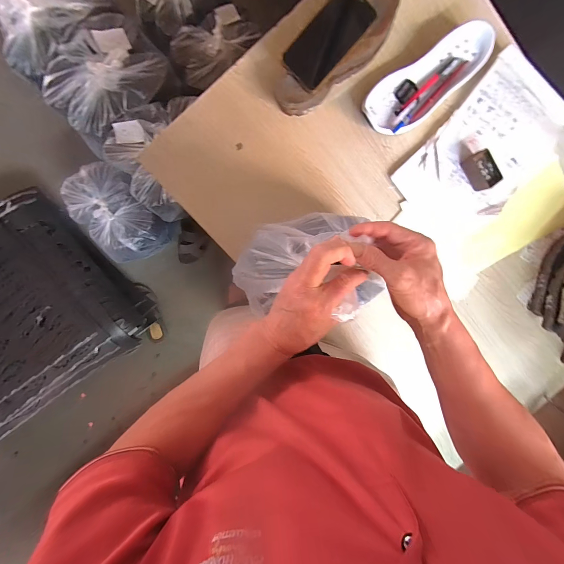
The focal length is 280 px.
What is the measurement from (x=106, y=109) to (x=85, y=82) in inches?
2.86

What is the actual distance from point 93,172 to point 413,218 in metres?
0.992

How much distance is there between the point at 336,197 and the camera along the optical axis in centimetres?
54.6

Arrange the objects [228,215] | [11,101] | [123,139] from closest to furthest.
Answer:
[228,215] < [123,139] < [11,101]

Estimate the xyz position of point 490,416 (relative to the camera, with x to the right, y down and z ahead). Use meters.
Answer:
(0.223, 0.144, 0.304)

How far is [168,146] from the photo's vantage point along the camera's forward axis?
49.4cm

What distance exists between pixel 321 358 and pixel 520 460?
0.741 feet

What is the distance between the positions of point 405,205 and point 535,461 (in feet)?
1.405

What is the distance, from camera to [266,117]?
1.690 ft

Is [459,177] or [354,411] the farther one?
[459,177]

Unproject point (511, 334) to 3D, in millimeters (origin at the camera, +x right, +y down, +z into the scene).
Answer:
(501, 114, 618)

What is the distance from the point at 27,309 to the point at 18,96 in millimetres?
890

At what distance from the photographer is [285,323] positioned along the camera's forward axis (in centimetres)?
31.4

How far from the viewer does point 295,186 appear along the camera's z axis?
540mm

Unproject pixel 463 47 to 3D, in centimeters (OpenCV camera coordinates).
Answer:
(32.9, -42.6, 51.5)

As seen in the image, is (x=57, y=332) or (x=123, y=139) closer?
(x=123, y=139)

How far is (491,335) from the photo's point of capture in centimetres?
61.0

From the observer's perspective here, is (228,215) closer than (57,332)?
Yes

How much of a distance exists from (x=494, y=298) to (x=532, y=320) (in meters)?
0.105

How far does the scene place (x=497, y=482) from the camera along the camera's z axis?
0.309 m

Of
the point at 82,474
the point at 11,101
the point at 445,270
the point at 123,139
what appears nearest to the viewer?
the point at 82,474

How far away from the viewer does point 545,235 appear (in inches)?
23.84

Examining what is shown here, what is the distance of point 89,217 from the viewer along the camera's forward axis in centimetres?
95.6
